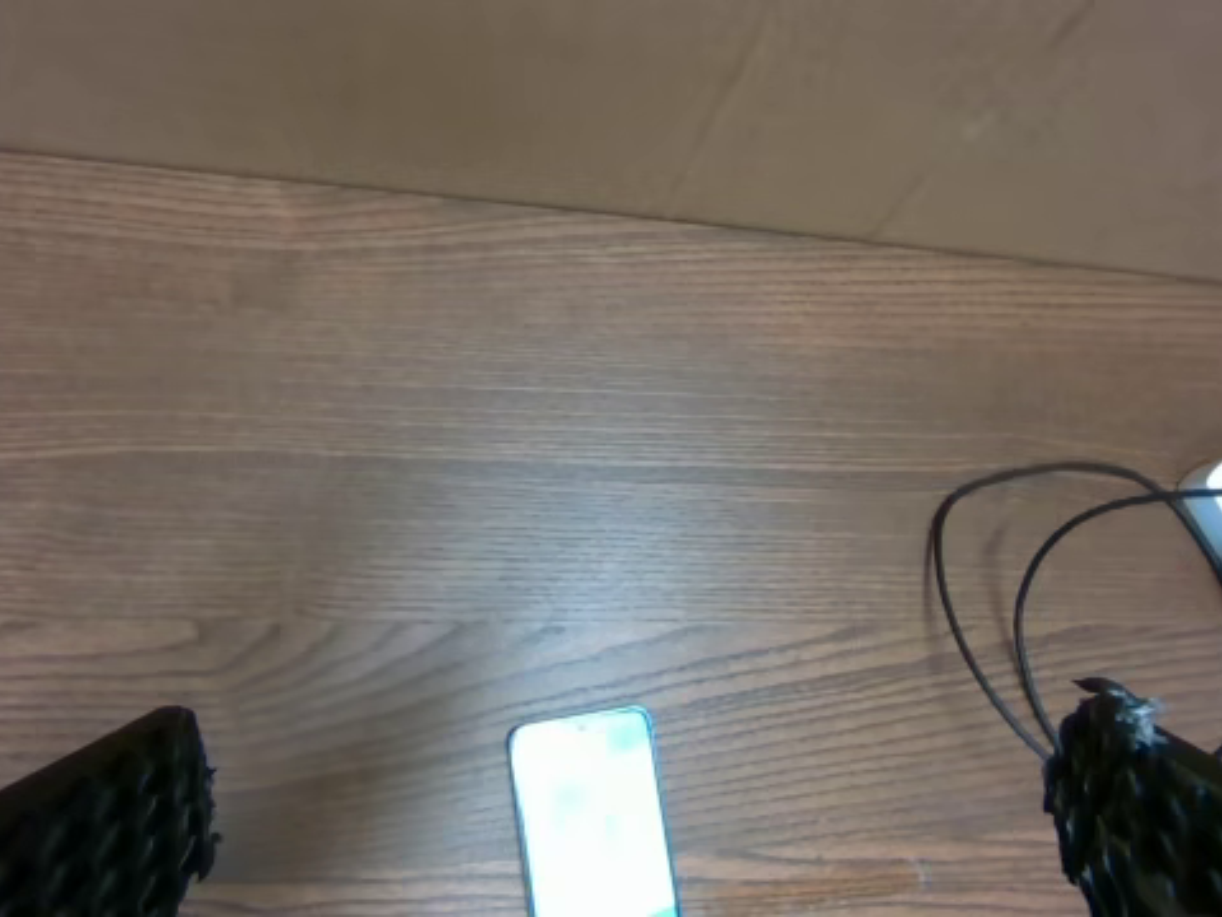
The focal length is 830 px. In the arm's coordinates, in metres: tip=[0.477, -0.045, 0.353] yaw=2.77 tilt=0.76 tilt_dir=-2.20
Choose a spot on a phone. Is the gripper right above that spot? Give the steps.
Phone: pixel (596, 857)
Spot straight below the gripper: (436, 705)
Gap right in the picture ≈ 0.084 m
Gap up in the picture ≈ -0.073 m
Picture right, in the arm's axes = (cos(yaw), sin(yaw)) = (cos(2.77), sin(2.77)) = (-0.932, 0.363)
Picture up, in the arm's axes = (-sin(yaw), cos(yaw)) = (-0.363, -0.932)
Move = gap right * picture right + gap up * picture up = 0.084 * (-0.932, 0.363) + (-0.073) * (-0.363, -0.932) = (-0.052, 0.099) m
Target = tip + move = (0.477, -0.045) + (-0.052, 0.099) = (0.425, 0.054) m
Distance to move = sqrt((-0.052)^2 + 0.099^2) = 0.112 m
Lined up (within 0.02 m)? 0.112 >= 0.02, so no
